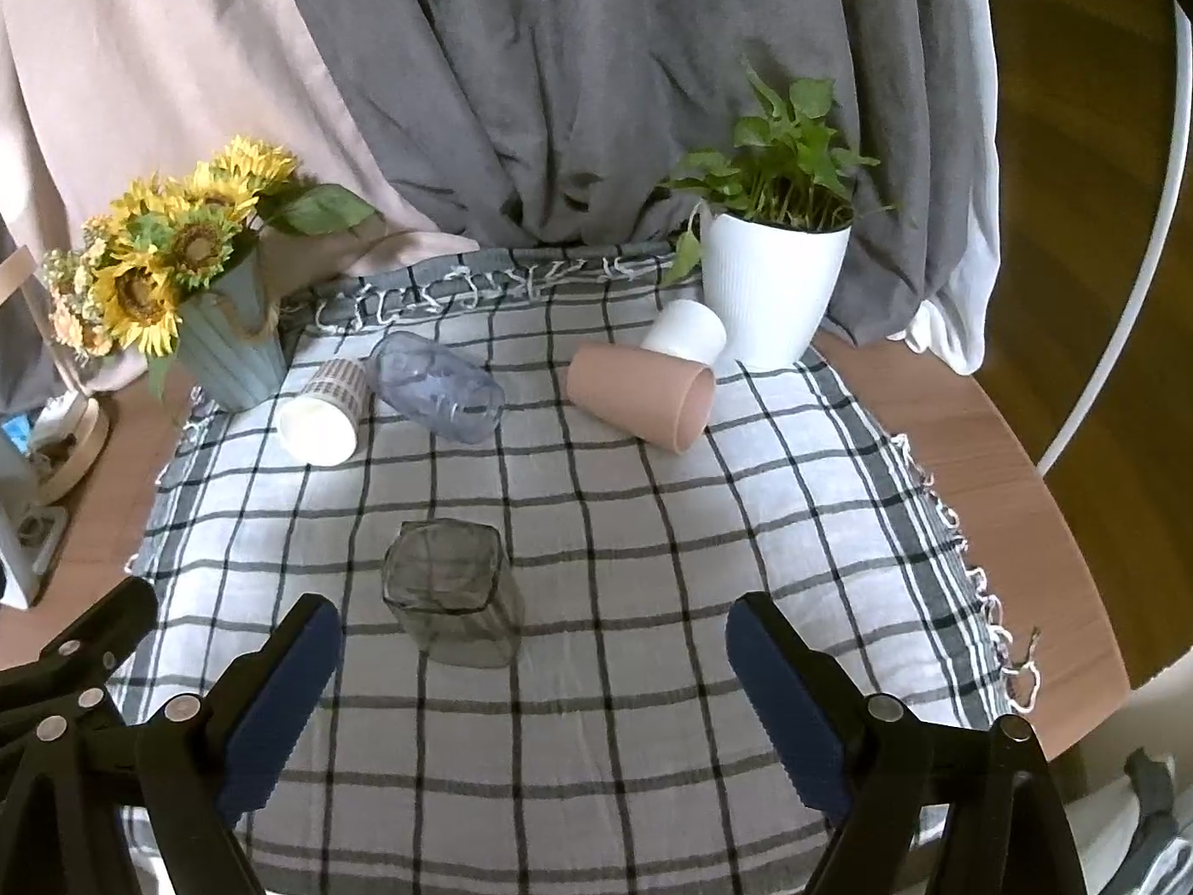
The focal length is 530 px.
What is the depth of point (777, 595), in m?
0.313
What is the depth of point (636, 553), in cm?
35.3
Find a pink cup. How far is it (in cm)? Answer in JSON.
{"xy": [654, 396], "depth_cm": 37.2}
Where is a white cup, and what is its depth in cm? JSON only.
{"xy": [688, 330], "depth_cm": 42.3}
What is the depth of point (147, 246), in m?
0.308
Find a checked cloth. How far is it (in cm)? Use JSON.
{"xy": [608, 777], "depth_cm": 25.4}
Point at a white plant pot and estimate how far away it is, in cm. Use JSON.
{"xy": [769, 281], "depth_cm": 38.7}
